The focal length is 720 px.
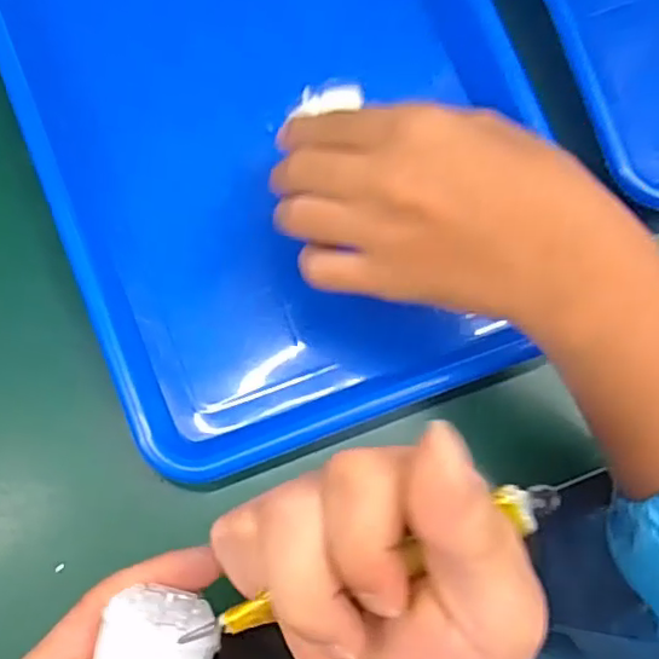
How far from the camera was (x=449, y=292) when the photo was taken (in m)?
0.299

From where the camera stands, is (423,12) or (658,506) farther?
(423,12)

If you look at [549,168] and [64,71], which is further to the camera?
[64,71]

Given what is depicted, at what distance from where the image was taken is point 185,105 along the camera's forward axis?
428mm

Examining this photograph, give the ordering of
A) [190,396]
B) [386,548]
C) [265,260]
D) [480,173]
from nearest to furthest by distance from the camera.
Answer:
[386,548], [480,173], [190,396], [265,260]

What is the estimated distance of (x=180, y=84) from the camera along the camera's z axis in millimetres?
430

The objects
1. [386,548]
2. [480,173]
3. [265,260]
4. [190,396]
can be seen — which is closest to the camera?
[386,548]

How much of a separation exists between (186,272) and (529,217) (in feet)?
0.593

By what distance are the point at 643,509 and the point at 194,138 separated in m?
0.297

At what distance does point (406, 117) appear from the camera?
297 mm

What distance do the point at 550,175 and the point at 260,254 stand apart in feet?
0.543

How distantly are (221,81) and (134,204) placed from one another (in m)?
0.101

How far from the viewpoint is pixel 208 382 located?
14.54 inches

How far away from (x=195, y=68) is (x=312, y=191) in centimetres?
17.2

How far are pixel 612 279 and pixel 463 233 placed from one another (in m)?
0.057

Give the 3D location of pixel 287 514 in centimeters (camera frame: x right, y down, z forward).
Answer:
(-1.3, 5.3, 19.9)

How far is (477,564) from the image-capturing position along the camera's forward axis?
18.6 cm

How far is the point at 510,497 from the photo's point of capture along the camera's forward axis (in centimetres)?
20.5

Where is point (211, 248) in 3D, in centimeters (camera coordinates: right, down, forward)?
(-6.7, -4.2, 39.9)

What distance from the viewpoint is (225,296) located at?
0.394m

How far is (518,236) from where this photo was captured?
28.9 centimetres

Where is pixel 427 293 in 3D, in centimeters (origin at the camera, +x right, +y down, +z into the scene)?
(3.7, -1.2, 30.1)

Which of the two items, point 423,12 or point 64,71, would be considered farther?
point 423,12
